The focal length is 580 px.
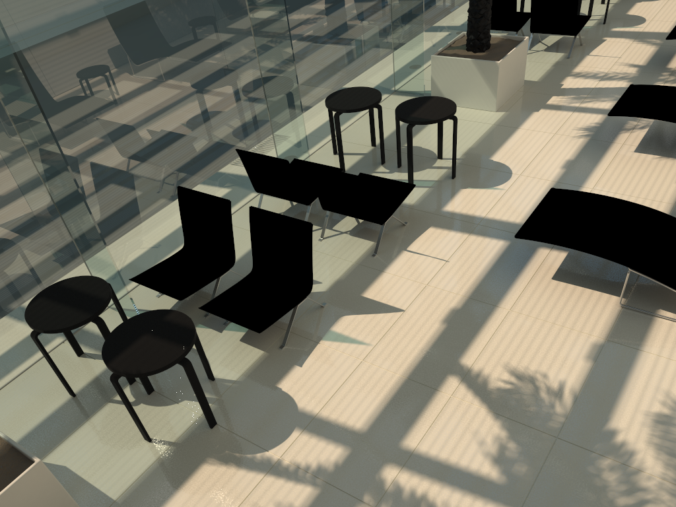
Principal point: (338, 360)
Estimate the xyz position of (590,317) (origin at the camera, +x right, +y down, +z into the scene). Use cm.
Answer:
(215, -36, 489)

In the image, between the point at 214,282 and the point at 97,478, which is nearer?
the point at 97,478

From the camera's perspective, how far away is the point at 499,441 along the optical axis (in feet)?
13.5

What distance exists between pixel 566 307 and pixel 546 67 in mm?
5658

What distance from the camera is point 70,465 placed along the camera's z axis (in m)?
4.42

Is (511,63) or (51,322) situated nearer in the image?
(51,322)

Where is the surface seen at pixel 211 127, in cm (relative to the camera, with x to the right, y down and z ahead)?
(-134, -247, 610)

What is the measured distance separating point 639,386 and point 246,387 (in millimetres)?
3058

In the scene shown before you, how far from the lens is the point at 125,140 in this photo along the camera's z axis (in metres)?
5.31

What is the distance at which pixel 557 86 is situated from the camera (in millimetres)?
8281

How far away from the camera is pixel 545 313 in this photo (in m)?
5.00

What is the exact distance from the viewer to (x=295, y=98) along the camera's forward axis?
6.37m

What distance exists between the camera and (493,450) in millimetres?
4072

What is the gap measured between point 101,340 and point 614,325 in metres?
4.59

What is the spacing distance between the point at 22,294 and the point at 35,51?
1.94 metres

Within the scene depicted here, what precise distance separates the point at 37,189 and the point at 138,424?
2.20m

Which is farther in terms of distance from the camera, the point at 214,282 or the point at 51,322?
the point at 214,282

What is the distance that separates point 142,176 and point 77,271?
112 centimetres

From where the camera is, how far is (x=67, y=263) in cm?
525

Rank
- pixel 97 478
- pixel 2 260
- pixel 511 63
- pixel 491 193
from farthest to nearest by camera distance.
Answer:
pixel 511 63
pixel 491 193
pixel 2 260
pixel 97 478

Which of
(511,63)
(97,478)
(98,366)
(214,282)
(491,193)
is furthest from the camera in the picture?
(511,63)

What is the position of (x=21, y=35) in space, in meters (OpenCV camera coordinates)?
(-2.37, -2.43, 4.30)

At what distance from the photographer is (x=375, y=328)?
16.8 ft
